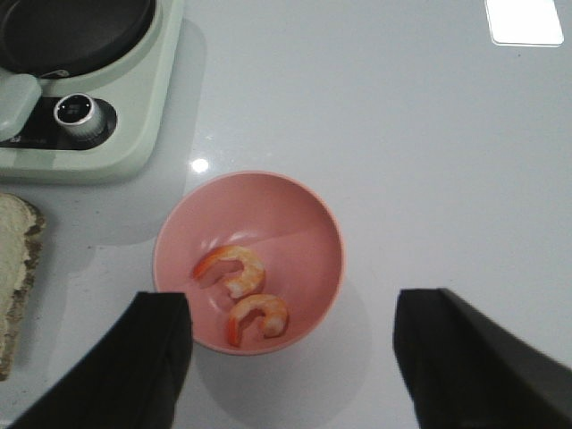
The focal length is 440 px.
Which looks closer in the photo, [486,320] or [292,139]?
[486,320]

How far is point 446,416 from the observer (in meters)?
0.080

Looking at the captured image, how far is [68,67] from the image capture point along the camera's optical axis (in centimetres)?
37.2

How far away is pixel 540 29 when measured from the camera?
0.463 meters

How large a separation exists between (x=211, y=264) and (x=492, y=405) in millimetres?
289

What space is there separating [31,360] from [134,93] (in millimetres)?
226

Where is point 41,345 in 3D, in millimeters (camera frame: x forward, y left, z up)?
(346, 188, -110)

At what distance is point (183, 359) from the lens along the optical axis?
4.18 inches

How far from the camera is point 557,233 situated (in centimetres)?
36.4

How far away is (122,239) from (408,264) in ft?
0.794

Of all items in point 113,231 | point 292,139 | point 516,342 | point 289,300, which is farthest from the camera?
point 292,139

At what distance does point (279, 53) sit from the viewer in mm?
464

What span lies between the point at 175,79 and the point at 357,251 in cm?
25.5

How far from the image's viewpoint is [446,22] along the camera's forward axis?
473 millimetres

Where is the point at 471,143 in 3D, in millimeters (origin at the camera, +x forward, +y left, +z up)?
(406, -172, 56)

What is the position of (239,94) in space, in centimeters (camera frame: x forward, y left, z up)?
(44.3, 4.4, 11.0)

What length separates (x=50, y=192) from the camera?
1.320 feet

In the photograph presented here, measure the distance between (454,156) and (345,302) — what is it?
16.9 centimetres

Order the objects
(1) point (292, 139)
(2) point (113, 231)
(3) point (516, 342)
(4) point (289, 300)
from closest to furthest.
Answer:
(3) point (516, 342), (4) point (289, 300), (2) point (113, 231), (1) point (292, 139)

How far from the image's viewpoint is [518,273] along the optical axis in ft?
1.153

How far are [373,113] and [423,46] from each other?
0.328ft

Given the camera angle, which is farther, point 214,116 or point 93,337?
point 214,116

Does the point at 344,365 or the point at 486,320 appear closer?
the point at 486,320
